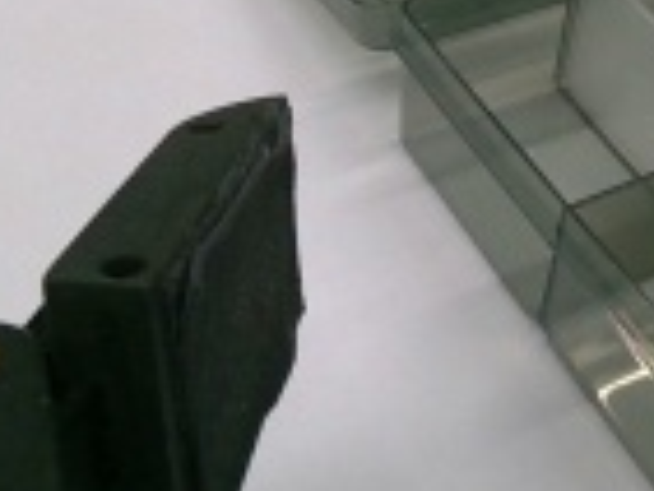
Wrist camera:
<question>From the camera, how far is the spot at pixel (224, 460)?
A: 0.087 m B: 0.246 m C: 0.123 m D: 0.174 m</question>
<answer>A</answer>
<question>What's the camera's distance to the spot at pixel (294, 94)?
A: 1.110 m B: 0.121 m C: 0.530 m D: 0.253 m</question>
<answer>D</answer>
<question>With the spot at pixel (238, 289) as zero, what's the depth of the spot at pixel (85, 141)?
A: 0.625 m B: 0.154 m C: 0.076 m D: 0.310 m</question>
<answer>B</answer>
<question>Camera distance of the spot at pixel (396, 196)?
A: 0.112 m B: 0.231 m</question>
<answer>B</answer>
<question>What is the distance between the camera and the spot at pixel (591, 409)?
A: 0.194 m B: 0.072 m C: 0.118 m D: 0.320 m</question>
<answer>A</answer>
